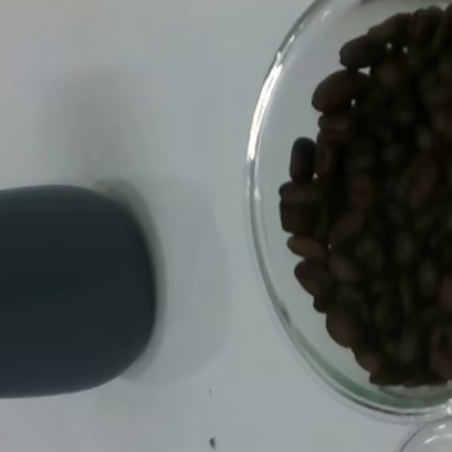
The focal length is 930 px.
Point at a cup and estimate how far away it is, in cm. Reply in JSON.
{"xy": [26, 283], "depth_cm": 36.9}
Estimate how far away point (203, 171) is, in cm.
38.0
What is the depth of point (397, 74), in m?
0.205
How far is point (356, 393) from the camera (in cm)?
20.6
